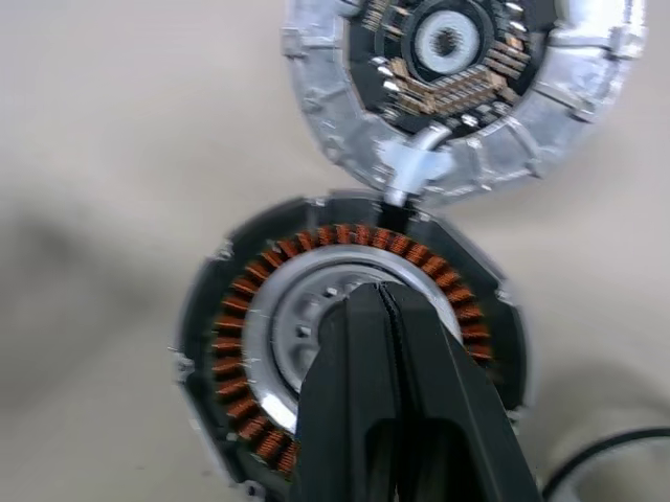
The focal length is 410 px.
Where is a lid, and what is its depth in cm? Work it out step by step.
Position in the image: (445, 101)
Opposite edges: (300, 102), (610, 102)
Span in the image = 610 - 300 = 310 px
True span ≈ 8.5 cm
Distance = focal length * true span / span in the image = 410 * 8.5 / 310 = 11.2 cm
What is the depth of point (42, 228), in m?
0.154
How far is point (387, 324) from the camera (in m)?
0.075
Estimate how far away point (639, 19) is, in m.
0.101
